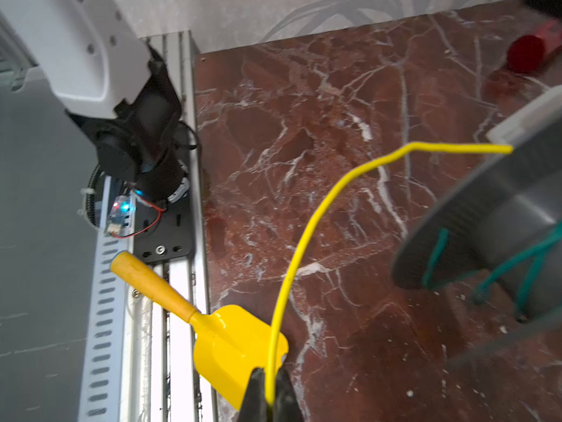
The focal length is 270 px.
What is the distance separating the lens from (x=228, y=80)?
45.2 cm

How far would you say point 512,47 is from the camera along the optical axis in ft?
1.424

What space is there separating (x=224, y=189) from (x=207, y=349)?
182 millimetres

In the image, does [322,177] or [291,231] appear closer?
[291,231]

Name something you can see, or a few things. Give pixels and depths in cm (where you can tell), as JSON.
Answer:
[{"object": "grey spool", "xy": [542, 227], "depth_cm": 15.8}, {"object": "thin yellow wire", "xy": [301, 249]}]

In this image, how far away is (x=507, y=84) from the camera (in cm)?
43.6

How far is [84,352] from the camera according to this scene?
264 mm

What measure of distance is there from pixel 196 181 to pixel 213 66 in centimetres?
22.0

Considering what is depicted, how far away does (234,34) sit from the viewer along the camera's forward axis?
21.20 inches

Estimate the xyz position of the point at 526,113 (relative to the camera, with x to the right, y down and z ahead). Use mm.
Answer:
(277, -103, 332)

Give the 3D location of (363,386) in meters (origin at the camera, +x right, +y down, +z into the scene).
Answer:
(0.077, 0.156, 0.256)

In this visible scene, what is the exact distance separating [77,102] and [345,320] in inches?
11.70

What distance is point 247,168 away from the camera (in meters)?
0.372

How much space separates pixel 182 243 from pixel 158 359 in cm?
11.6

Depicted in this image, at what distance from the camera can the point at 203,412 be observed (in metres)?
0.245

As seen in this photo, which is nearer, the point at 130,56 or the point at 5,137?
the point at 130,56

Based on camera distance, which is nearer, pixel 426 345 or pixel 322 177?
pixel 426 345

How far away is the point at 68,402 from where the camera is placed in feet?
0.800
